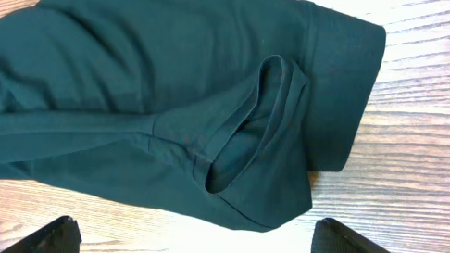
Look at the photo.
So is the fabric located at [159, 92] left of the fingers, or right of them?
left
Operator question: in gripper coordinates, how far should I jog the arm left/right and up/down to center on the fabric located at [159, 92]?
left by 1.6 inches, then down by 1.4 inches
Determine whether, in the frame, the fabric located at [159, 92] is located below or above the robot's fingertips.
above
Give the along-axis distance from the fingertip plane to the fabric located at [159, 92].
about 9.7 inches
